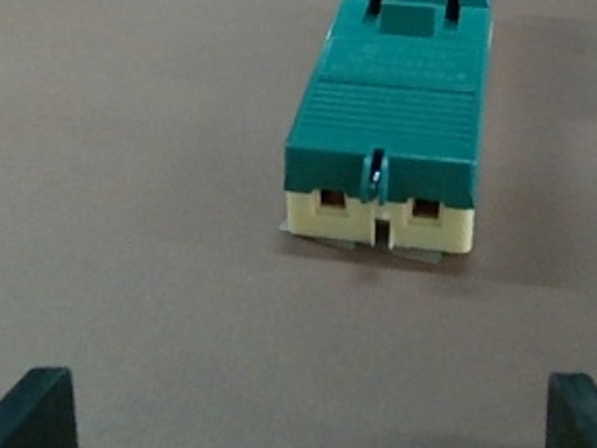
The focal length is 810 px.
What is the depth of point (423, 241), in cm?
18.8
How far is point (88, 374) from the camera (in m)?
0.162
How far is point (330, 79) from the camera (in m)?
0.201
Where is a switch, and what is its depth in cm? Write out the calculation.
Location: (392, 81)
Endpoints: (321, 48), (488, 62)
Apparent size = sqrt((488 - 321)^2 + (62 - 48)^2) = 168 px
Physical size: about 4.4 cm
Depth = focal length * physical size / apparent size = 810 * 4.4 / 168 = 21.2 cm
